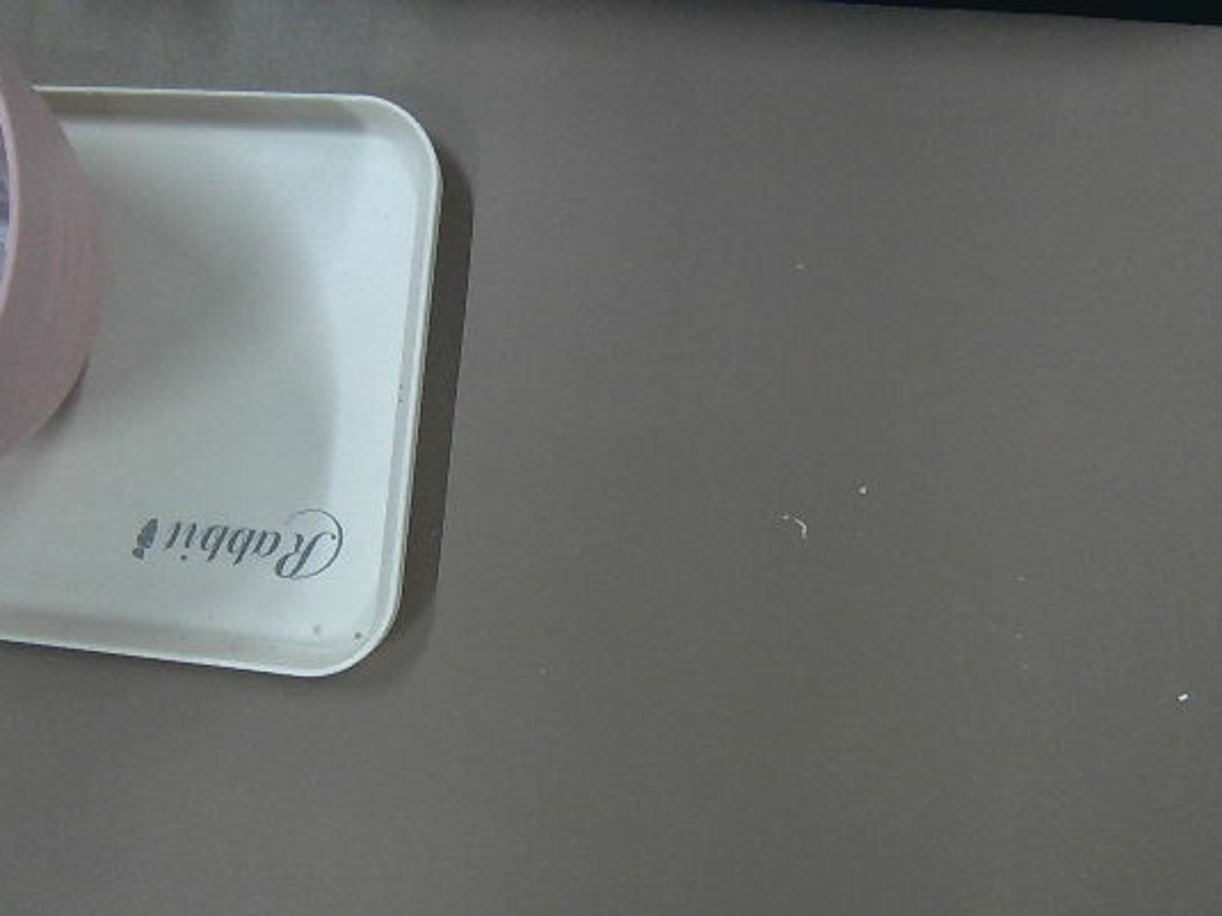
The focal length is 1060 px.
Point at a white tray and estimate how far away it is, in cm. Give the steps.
Location: (204, 412)
Edges: (164, 658), (223, 92)
Size in pixels = √((223 - 164)² + (658 - 92)²) = 569 px
Actual size ≈ 22.7 cm
Distance = focal length × actual size / size in pixels = 1060 × 22.7 / 569 = 42.3 cm
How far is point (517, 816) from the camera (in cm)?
40.4
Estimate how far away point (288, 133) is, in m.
0.419
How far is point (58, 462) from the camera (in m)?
0.430
